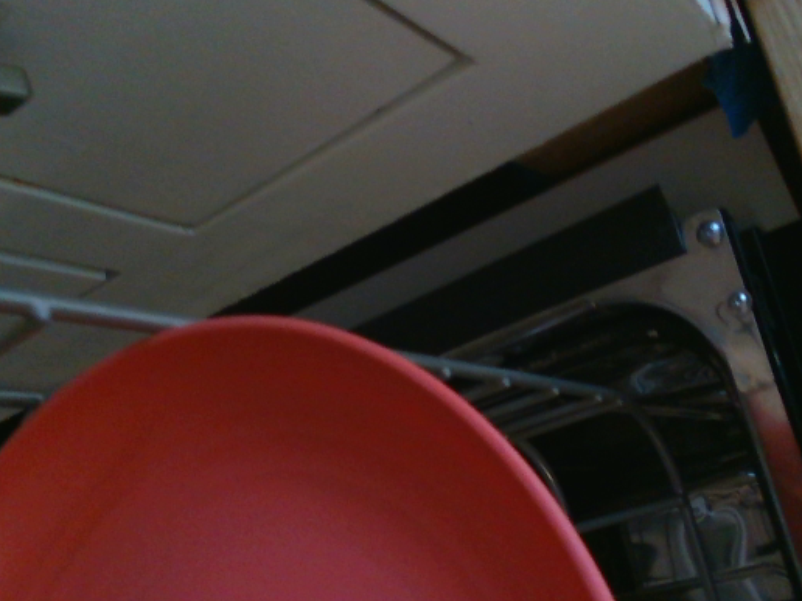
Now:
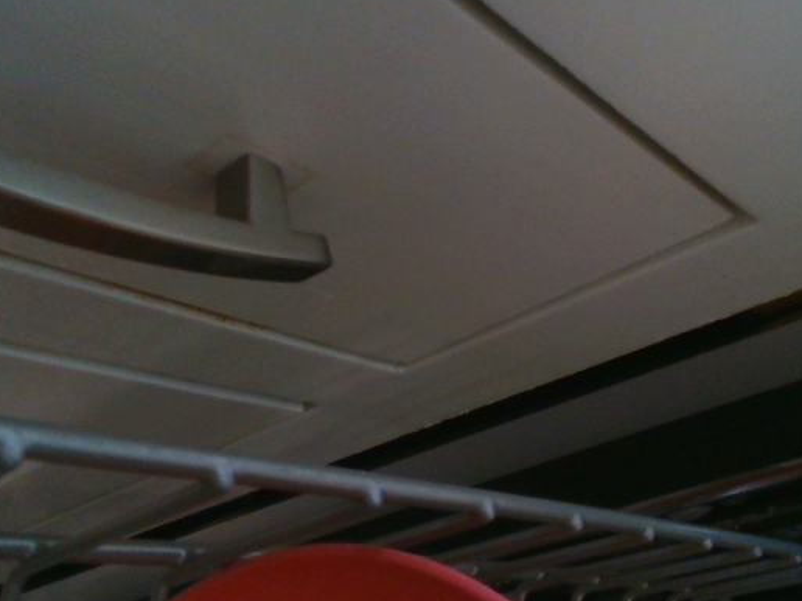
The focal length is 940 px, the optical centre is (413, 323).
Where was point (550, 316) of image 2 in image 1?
[317, 169]
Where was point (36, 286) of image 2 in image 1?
out of view
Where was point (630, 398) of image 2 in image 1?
[428, 258]
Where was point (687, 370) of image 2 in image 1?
[476, 228]
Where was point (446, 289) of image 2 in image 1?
[200, 140]
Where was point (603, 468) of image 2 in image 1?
[407, 325]
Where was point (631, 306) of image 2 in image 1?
[393, 158]
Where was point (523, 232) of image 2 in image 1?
[252, 76]
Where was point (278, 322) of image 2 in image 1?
[41, 177]
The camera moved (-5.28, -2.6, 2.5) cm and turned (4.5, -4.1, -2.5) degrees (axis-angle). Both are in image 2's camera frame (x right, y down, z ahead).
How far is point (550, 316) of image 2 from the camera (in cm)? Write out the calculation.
Same point in image 1: (317, 169)
Lens distortion: small
Corrected for the turn = (317, 169) rotated by (-4.5, 4.1, 2.5) degrees = (390, 242)
Parallax in x = 390 - 550 = -160 px
Pixels from centre = 390 - 413 = -23 px
Depth = (focal length * move right - pixels from centre * move ahead) / parallax = (940 * (-5.28) - (-23) * 2.5) / (-160) = (-4963.2 - (-57.5)) / (-160) = -4905.7 / (-160) = 30.7 cm
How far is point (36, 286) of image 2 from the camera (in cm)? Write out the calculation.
Same point in image 1: out of view, so can't triangulate
Estimated depth ~ 24.1 cm
